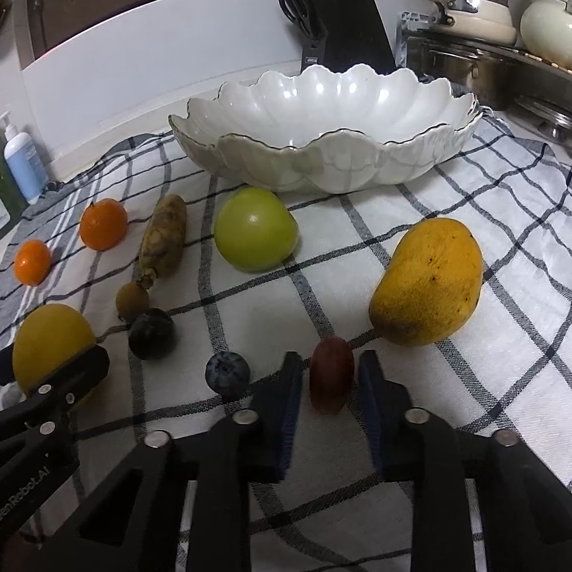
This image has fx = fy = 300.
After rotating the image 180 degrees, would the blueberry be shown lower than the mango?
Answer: no
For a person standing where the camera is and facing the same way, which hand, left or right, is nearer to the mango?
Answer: right
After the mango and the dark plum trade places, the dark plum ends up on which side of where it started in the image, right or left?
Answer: right
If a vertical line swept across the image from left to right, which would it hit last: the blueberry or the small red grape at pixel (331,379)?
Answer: the small red grape
